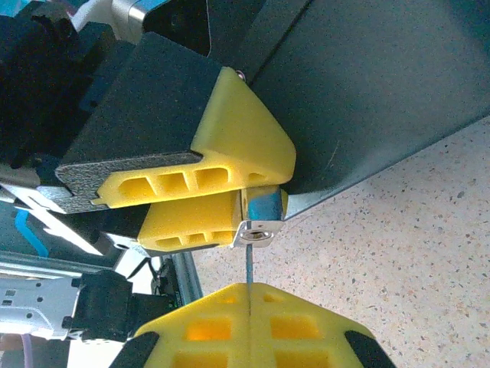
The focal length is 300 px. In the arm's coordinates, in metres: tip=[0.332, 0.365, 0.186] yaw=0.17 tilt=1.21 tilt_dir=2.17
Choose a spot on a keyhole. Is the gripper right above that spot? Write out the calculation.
Keyhole: pixel (259, 230)
Where the gripper would land: (454, 335)
Offset right in the image: about -0.001 m
Offset up in the image: about 0.024 m
Image right, in the arm's axes = (cos(yaw), sin(yaw)) = (cos(0.17), sin(0.17)) = (0.986, 0.169)
Image up, in the arm's axes = (-sin(yaw), cos(yaw)) = (-0.169, 0.986)
Move = offset right * image right + offset up * image up = -0.001 * (0.986, 0.169) + 0.024 * (-0.169, 0.986) = (-0.005, 0.023) m
Goal = tip + move = (0.332, 0.365) + (-0.005, 0.023) = (0.327, 0.388) m
Distance to move = sqrt((-0.005)^2 + 0.023^2) = 0.024 m
Lined up (within 0.02 m)? 0.024 >= 0.02, so no
